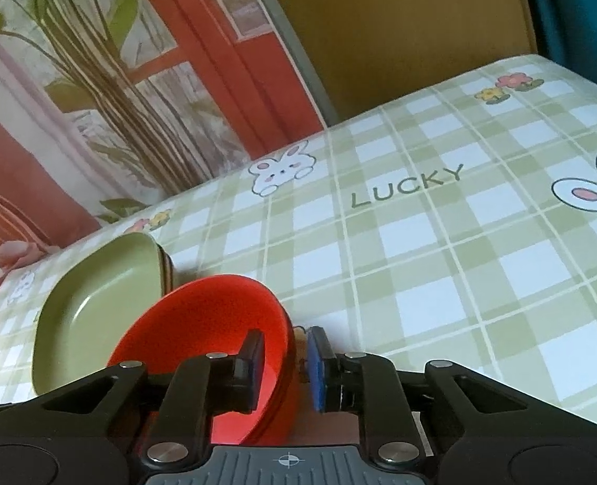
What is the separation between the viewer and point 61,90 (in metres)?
0.417

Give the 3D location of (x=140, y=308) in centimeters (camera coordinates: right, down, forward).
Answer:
(-12.5, 5.2, 28.9)

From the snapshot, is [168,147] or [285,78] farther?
[168,147]

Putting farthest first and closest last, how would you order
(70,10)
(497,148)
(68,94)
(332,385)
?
(68,94)
(70,10)
(497,148)
(332,385)

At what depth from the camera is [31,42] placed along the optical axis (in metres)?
0.360

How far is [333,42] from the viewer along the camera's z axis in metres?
0.430

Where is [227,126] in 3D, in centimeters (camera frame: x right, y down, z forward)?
(-8.9, -14.7, 47.6)

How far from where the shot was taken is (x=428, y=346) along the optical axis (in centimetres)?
19.6

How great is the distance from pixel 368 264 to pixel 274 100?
27.9 cm

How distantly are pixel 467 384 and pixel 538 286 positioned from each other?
0.141m

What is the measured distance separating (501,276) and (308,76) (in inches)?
13.14

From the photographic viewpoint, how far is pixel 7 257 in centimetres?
60.3

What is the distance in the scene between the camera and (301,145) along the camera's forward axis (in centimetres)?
44.0

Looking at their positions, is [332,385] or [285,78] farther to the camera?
[285,78]

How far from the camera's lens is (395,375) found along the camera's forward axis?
0.285 feet

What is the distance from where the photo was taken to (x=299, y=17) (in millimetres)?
404

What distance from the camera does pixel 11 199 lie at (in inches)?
20.43

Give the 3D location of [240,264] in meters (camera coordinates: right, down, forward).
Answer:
(-0.047, 0.018, 0.317)

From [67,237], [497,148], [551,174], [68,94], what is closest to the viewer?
[551,174]

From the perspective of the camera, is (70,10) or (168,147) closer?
(70,10)

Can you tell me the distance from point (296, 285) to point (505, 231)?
0.478ft

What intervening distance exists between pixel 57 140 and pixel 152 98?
0.164 meters

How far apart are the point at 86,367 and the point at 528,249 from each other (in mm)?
329
